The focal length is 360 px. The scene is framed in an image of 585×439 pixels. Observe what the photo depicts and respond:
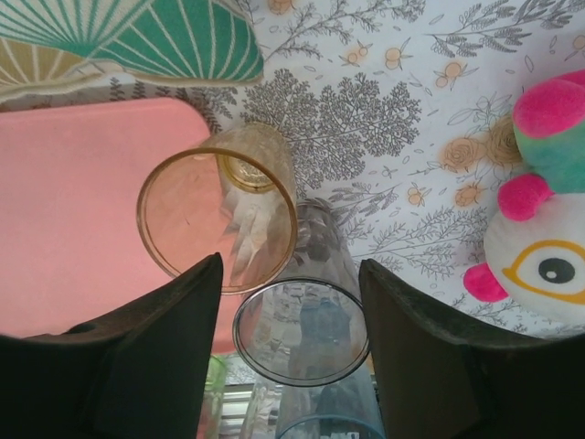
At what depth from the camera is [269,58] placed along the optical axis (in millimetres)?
276

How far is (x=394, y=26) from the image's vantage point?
0.263 m

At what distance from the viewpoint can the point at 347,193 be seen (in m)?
0.320

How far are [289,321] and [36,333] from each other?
0.356m

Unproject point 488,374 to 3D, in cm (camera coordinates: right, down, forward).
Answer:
(2.8, 2.3, 5.2)

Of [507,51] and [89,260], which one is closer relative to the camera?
[507,51]

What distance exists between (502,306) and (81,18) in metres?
0.413

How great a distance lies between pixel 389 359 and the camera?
3.89 inches

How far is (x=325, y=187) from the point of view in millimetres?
318

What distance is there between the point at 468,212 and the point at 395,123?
10.8 centimetres

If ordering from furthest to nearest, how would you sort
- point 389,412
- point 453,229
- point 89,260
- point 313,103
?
point 89,260 > point 453,229 > point 313,103 > point 389,412

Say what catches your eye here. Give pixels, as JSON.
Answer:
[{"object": "smoky grey glass", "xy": [302, 329]}]

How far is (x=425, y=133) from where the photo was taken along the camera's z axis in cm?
29.4

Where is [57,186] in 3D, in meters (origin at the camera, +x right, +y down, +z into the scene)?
(-0.218, -0.029, 0.328)

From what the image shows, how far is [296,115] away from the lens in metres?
0.294

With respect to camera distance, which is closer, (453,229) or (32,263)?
(453,229)

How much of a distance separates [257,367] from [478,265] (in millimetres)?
212

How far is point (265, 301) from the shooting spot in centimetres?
20.5
